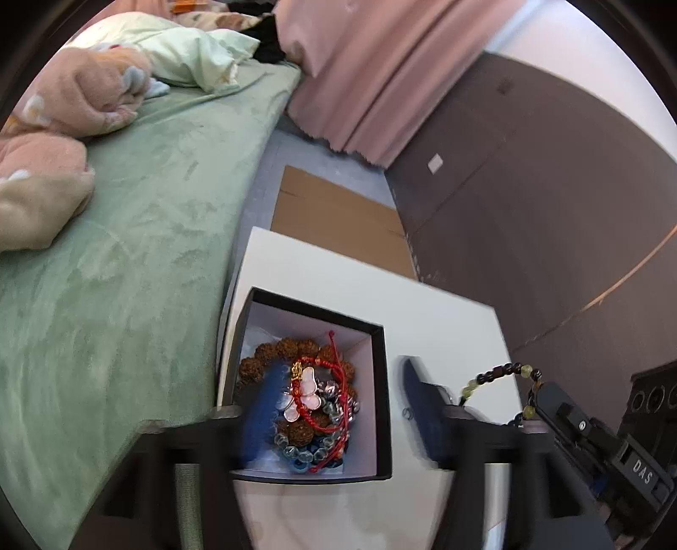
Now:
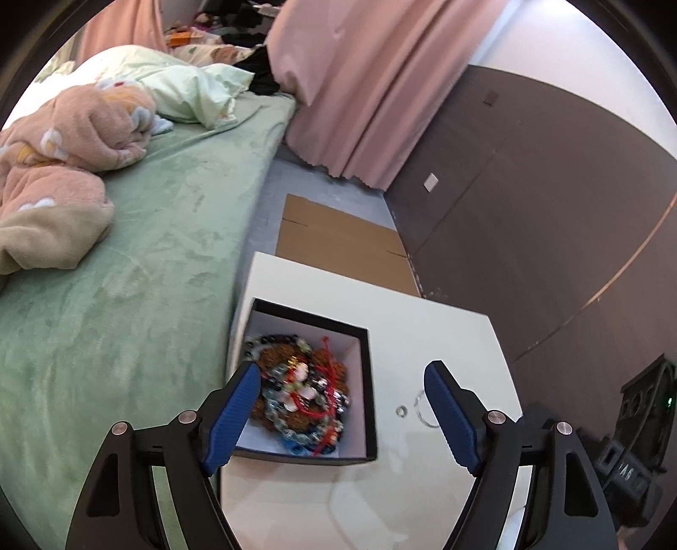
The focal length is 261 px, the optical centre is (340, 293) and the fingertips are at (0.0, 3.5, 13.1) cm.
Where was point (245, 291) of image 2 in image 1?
[239, 272]
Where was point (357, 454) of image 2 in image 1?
[367, 470]
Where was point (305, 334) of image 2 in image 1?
[309, 328]
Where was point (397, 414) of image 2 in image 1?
[403, 417]
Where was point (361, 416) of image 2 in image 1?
[371, 425]
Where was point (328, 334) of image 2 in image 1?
[335, 329]
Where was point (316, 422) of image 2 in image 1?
[321, 433]
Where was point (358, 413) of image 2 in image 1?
[367, 421]
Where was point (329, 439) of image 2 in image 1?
[337, 453]
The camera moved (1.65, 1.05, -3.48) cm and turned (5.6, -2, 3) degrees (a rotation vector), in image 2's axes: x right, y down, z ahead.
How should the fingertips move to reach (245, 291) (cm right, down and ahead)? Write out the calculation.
In image 1: (239, 272)
Lens distortion: too large to triangulate
Depth by eye ≈ 26.4 cm
Right of the camera ≈ -10.1 cm
Down from the camera ≈ -0.2 cm
Offset = (right, down, depth) − fingertips = (-10.1, -0.2, 26.4) − (0.0, 3.5, 13.1) = (-10.1, -3.7, 13.3) cm
Would closing now pinch that exact spot? no
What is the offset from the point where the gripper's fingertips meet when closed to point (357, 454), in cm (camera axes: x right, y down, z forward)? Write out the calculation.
In image 1: (367, 470)
Lens distortion: too large to triangulate
Depth by eye ≈ 17.1 cm
Right of the camera ≈ 1.3 cm
Down from the camera ≈ 12.2 cm
Offset = (right, down, depth) − fingertips = (1.3, 12.2, 17.1) − (0.0, 3.5, 13.1) = (1.3, 8.7, 4.0) cm
Would closing now pinch that exact spot? no
